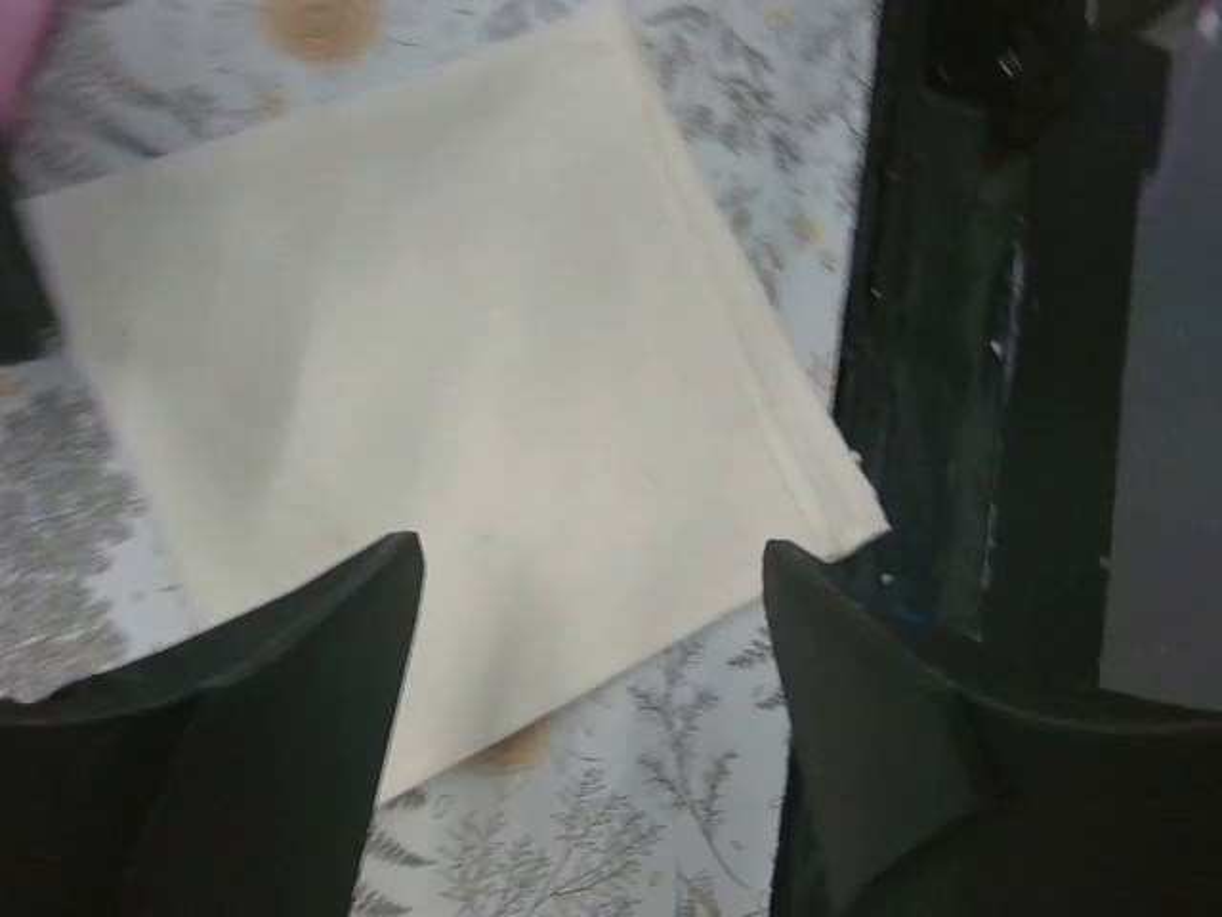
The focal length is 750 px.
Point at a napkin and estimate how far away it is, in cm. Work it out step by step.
Location: (451, 306)
Edge pixels: (306, 110), (600, 683)
Apparent size = √((600 - 306)² + (683 - 110)²) = 644 px
Physical size ≈ 25.0 cm
Distance = focal length · physical size / apparent size = 750 · 25.0 / 644 = 29.1 cm
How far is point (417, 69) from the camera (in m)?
0.30
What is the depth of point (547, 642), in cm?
27.8
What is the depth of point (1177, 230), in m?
0.34
